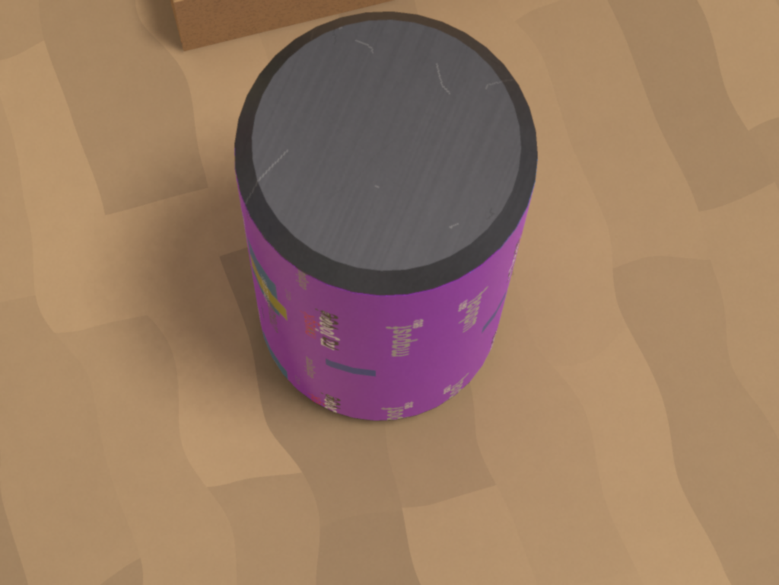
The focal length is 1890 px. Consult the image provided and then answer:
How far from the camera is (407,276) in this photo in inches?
15.67

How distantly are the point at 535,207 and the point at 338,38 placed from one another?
13.4 centimetres

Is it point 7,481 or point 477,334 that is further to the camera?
point 7,481

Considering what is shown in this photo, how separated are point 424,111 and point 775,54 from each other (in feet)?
0.58

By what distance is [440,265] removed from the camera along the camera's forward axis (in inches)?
15.68

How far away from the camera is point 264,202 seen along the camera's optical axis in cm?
40.1

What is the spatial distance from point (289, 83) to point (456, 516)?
0.484ft

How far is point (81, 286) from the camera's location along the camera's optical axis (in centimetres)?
52.2

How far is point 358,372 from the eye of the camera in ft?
1.52

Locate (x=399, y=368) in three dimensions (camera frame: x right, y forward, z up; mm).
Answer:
(2, 457, -18)

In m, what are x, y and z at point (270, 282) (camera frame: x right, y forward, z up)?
(-0.027, 0.433, 0.002)

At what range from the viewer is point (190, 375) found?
0.52m

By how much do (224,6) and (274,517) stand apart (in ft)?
0.47

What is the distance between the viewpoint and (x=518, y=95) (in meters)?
0.41

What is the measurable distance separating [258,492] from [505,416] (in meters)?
0.07

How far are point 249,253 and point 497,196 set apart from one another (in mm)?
72

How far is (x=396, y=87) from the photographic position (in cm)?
41.0

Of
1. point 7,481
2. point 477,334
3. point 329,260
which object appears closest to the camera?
point 329,260

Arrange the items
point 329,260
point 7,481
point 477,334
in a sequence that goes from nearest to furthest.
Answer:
point 329,260
point 477,334
point 7,481

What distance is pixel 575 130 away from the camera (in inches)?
21.22

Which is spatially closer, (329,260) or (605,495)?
(329,260)

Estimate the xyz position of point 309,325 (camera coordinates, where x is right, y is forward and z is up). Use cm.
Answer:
(-1.9, 43.9, -0.8)

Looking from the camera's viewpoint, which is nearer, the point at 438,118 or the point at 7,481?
the point at 438,118
